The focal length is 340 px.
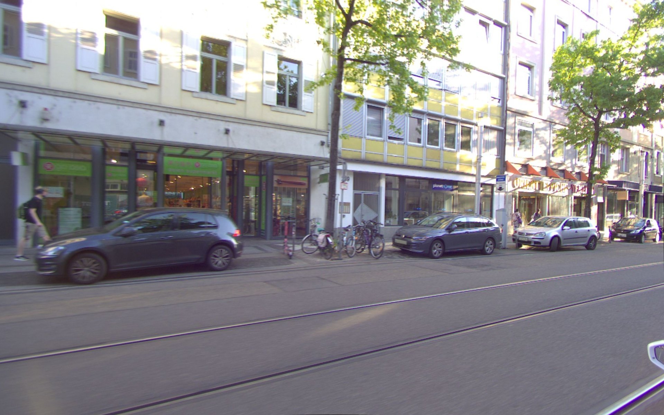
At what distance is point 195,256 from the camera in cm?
797

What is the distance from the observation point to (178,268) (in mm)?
8220

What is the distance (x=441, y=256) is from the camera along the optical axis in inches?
450

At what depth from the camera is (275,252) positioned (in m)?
10.6

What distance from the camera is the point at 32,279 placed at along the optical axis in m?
6.88

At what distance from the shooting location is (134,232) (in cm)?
727

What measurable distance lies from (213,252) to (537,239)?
1313 centimetres

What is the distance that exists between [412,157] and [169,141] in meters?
11.7

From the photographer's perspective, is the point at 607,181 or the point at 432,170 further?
the point at 607,181

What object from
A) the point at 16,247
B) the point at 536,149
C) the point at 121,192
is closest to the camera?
the point at 16,247

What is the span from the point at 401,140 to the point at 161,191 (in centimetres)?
1126

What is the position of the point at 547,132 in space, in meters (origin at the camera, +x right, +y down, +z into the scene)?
(15.17, -5.29, 24.20)

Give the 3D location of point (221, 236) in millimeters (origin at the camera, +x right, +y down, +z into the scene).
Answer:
(-2716, 616, 8208)

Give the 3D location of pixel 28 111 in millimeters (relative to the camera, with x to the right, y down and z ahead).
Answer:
(-8980, -2765, 9985)

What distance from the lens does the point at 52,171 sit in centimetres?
1037

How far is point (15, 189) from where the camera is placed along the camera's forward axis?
33.8 ft

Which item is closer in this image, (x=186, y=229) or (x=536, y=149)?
(x=186, y=229)

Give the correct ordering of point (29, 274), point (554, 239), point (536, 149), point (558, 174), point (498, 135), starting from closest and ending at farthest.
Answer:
point (29, 274)
point (554, 239)
point (498, 135)
point (536, 149)
point (558, 174)

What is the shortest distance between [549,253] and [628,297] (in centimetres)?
695

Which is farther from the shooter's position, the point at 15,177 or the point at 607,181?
the point at 607,181

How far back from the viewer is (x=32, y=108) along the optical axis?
1003 cm

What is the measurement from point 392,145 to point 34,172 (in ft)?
45.5

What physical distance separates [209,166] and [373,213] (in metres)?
7.80
